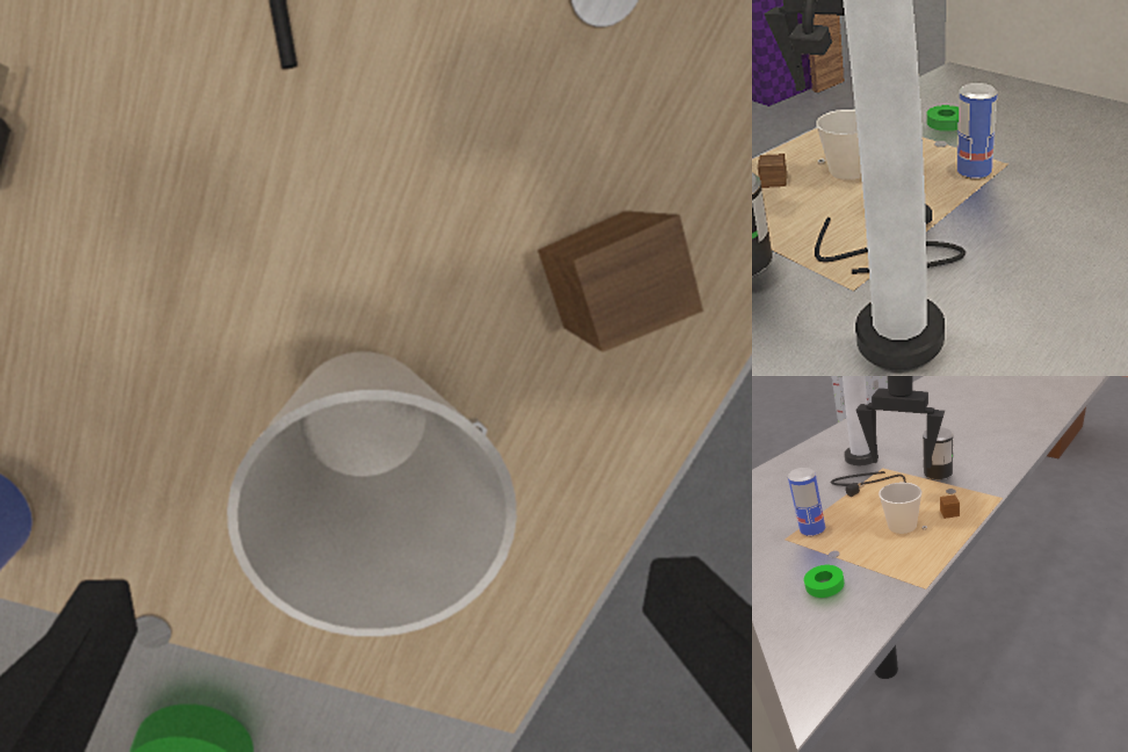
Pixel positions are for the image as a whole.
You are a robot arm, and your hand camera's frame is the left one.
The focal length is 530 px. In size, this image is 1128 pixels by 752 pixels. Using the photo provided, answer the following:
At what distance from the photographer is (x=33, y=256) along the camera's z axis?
0.667 feet

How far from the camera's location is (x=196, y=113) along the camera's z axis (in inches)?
7.51

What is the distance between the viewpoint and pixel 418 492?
0.716ft

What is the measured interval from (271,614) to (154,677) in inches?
3.19

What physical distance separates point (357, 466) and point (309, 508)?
37mm

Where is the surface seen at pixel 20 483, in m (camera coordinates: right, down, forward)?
(-0.168, 0.051, 0.236)

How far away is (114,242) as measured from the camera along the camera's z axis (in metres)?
0.204

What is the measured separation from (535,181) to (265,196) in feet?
0.340

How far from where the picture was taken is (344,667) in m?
0.283

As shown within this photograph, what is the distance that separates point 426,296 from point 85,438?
0.166m

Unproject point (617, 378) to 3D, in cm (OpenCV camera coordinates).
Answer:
(10.4, 0.1, 23.6)

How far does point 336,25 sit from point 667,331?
17.7cm

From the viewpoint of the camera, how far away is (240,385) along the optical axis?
8.93 inches

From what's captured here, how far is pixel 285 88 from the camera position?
0.624ft

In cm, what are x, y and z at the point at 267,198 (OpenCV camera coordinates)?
(-4.3, -6.9, 20.2)

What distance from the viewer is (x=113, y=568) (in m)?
0.255

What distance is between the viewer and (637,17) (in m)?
0.191
